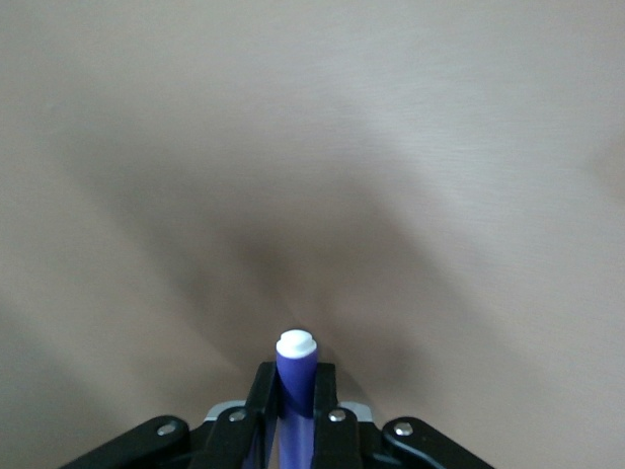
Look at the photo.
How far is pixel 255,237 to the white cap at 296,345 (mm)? Roughly 45 mm in a straight line.
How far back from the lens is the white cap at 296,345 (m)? Approximately 0.143 m.
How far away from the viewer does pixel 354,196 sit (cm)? It's 15.0 cm away.
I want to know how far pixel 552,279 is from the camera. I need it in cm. About 14.6 cm.
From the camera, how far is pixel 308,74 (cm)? It's about 14.4 cm away.
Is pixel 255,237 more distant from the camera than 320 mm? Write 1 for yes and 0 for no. 0
